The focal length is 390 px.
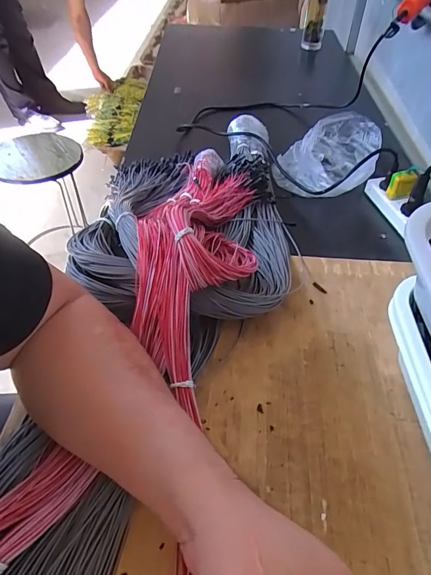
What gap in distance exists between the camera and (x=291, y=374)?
0.407 metres

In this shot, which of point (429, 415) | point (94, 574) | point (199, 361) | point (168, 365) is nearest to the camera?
point (94, 574)

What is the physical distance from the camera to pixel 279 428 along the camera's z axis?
1.220 ft

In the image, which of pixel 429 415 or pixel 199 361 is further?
pixel 199 361

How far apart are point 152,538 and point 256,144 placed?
0.650m

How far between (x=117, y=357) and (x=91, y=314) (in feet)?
0.185

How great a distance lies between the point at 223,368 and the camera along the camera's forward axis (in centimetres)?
41.7

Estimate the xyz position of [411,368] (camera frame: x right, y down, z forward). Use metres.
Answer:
(0.173, 0.072, 0.342)

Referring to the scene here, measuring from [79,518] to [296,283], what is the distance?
32.5 centimetres

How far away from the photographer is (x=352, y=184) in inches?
27.53

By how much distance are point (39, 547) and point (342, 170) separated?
2.486 ft

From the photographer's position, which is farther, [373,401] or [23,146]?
[23,146]

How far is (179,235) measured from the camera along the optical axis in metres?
0.366

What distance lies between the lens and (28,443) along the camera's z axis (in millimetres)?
353

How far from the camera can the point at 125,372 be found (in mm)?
310

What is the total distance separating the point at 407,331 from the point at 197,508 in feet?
0.790

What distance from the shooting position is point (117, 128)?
5.965ft

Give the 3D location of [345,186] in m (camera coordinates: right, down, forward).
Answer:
(0.230, -0.178, 0.682)

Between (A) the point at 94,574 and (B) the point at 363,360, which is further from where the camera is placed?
(B) the point at 363,360

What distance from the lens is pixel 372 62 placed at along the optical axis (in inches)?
46.79

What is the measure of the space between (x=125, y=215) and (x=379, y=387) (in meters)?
0.340

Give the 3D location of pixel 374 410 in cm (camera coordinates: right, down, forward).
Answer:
(15.8, 12.2, 38.5)

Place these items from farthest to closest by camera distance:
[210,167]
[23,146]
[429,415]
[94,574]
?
[23,146] → [210,167] → [429,415] → [94,574]
